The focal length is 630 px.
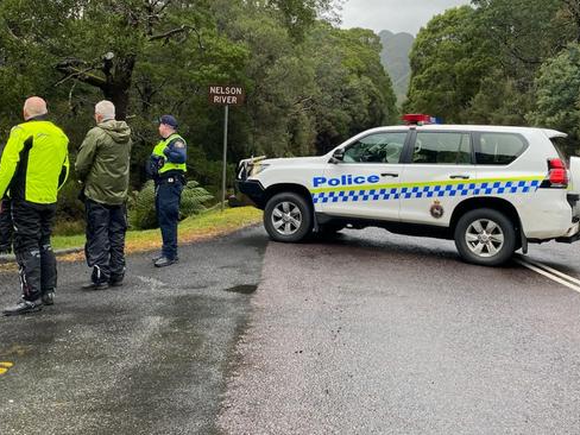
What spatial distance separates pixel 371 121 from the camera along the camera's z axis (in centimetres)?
7514

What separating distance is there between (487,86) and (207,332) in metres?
43.4

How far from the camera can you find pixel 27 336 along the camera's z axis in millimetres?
5244

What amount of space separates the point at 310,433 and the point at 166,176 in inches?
201

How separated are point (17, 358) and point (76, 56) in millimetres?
15430

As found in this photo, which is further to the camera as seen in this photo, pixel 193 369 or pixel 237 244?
pixel 237 244

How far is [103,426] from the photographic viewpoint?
142 inches

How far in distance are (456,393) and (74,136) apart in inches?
873

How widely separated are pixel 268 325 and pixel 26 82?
1324 centimetres

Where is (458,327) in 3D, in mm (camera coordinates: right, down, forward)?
(1550, 1014, 5843)

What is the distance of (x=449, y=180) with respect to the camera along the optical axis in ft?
29.3

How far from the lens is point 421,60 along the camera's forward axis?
204ft

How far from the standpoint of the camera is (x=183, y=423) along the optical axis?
364 centimetres

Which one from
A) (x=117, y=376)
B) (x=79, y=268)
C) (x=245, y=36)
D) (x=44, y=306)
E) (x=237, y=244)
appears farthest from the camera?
(x=245, y=36)

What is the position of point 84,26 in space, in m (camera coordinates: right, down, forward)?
(-5.44, -5.06, 16.51)

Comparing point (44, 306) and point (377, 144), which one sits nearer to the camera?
point (44, 306)

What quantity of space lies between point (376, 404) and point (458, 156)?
5.70 metres

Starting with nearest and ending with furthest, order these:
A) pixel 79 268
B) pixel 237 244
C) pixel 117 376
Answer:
pixel 117 376, pixel 79 268, pixel 237 244

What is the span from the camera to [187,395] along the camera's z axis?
13.3ft

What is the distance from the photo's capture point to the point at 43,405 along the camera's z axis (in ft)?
12.7

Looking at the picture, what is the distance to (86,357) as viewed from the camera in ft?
15.6

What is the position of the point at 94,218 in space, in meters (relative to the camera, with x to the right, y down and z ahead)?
(-2.17, 0.01, 6.91)

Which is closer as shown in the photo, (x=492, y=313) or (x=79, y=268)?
(x=492, y=313)
